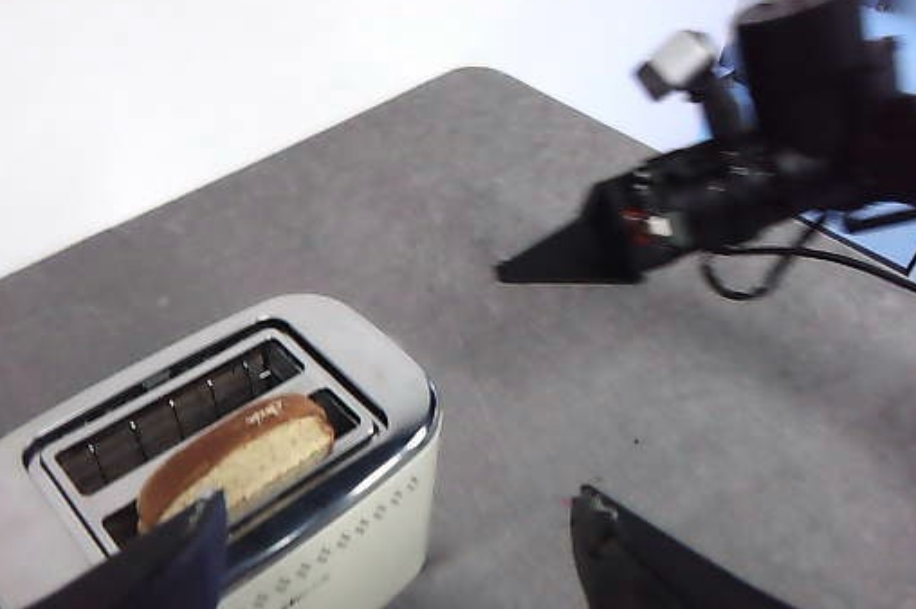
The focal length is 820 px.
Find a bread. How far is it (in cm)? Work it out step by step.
Pixel: (238, 460)
Edge pixels: (137, 531), (323, 410)
Size in the image = √((323 − 137)² + (531 − 410)²) = 222 px
Physical size ≈ 10.7 cm
Depth = focal length × physical size ÷ size in the image = 820 × 10.7 ÷ 222 = 39.5 cm
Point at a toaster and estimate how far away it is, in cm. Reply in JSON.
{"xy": [334, 532], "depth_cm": 42.9}
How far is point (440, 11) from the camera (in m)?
1.018
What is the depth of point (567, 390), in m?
0.719
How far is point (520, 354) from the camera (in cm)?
74.7
